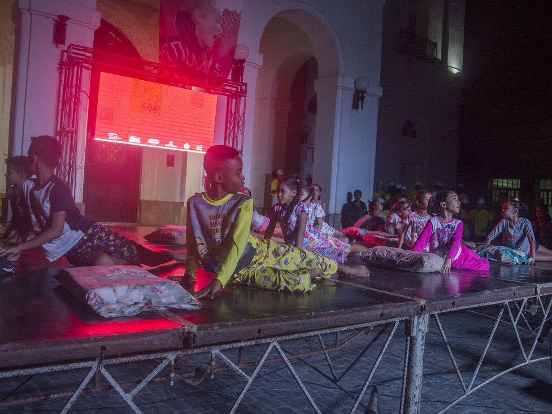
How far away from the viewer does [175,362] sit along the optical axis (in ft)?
12.9

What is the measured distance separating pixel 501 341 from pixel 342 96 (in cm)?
816

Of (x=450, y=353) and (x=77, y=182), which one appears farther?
(x=77, y=182)

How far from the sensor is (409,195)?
1467 cm

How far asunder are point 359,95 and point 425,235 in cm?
747

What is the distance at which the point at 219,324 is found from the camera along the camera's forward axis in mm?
2396

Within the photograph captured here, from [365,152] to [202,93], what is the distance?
5.12 metres

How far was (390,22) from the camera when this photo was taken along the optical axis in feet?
52.9

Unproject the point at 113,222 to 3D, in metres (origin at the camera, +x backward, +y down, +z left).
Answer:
(-11.60, 0.38, 4.10)

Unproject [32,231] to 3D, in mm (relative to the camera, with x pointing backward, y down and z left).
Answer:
(-4683, 254, 2492)

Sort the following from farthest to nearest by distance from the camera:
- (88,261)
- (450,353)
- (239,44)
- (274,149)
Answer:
(274,149), (239,44), (88,261), (450,353)

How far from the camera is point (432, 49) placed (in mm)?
17860

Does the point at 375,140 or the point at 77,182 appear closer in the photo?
the point at 77,182

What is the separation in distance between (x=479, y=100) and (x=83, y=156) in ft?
62.9

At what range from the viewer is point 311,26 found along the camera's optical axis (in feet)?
40.0

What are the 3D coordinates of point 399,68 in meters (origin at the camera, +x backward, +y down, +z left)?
(-16.53, -4.93, -4.38)

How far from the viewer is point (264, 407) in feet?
11.5

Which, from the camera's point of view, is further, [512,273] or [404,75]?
[404,75]

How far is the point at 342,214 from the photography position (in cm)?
1226

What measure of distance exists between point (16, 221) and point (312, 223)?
4.49 metres

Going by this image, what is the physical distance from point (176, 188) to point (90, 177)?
2.11 meters

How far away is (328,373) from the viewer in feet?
14.0

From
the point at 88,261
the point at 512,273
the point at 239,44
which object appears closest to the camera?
the point at 88,261
